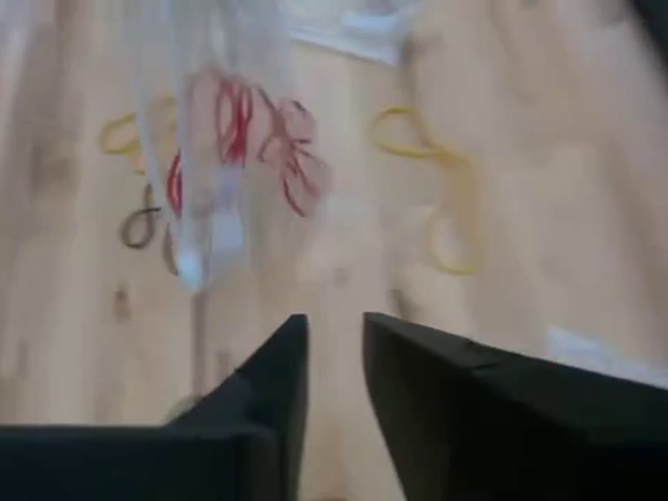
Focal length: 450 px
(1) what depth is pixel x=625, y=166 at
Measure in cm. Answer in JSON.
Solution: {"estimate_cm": 33.0}
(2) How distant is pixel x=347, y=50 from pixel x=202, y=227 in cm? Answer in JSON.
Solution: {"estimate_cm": 19.3}
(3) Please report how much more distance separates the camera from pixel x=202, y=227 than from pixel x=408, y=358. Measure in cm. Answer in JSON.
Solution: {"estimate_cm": 23.8}
